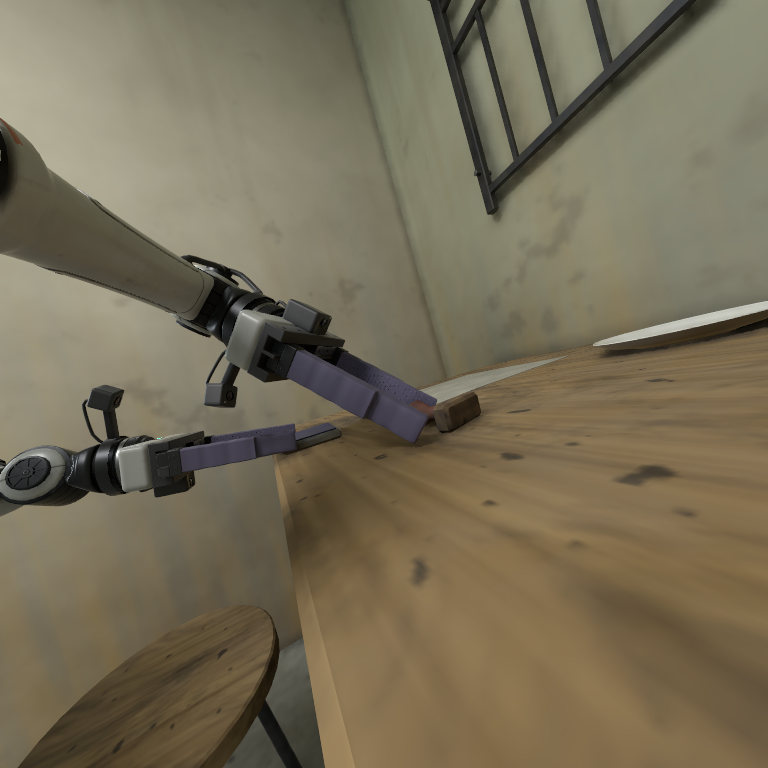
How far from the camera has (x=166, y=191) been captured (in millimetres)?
1000

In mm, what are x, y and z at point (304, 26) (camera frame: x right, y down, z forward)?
(-338, -1519, 1245)

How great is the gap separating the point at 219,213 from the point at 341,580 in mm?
1312

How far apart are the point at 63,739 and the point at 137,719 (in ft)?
0.340

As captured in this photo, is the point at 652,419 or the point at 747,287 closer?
the point at 652,419

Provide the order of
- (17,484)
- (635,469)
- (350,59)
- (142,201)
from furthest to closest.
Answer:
(350,59)
(142,201)
(17,484)
(635,469)

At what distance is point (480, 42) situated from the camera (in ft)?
2.666

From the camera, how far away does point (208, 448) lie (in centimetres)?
32.2

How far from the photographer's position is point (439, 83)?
3.189ft

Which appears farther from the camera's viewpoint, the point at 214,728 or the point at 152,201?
the point at 152,201

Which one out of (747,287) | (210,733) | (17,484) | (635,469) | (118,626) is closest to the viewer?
(635,469)

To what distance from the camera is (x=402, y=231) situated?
1341mm

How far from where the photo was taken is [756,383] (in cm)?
16.5

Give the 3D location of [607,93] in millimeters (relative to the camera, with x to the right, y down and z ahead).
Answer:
(460, -598, 603)

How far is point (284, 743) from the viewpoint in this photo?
0.467m

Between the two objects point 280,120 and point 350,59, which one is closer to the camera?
point 280,120

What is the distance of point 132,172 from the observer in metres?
0.968

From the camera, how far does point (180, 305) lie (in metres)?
0.253

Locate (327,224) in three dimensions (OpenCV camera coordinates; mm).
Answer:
(-233, -657, 1208)

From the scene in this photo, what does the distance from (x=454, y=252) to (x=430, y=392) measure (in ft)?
2.346

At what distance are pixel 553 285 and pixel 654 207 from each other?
9.73 inches

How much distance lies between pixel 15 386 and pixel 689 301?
5.438ft

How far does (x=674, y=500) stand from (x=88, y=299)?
131.4 centimetres
